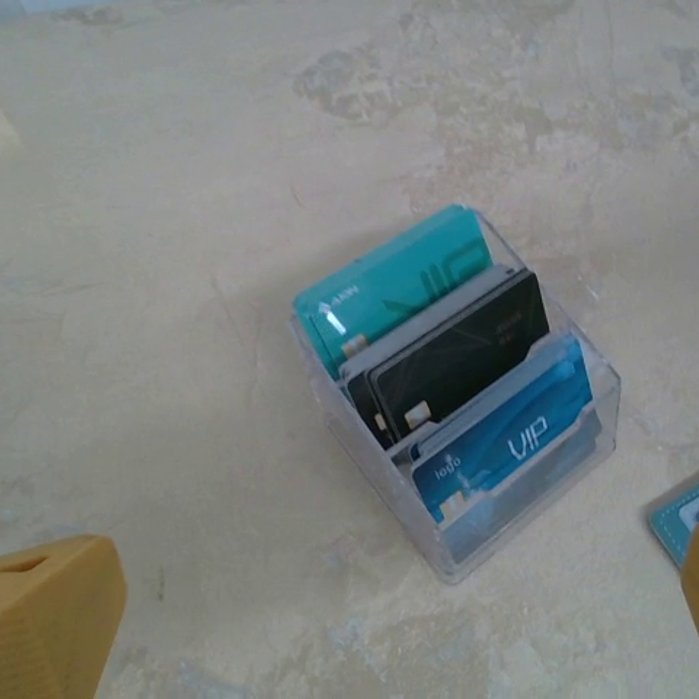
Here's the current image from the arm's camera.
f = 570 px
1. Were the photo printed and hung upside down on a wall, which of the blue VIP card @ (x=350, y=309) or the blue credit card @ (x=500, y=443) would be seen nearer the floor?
the blue VIP card
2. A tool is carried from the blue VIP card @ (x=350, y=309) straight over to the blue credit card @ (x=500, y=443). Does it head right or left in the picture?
right
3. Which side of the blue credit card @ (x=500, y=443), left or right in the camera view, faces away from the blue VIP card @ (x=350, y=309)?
right
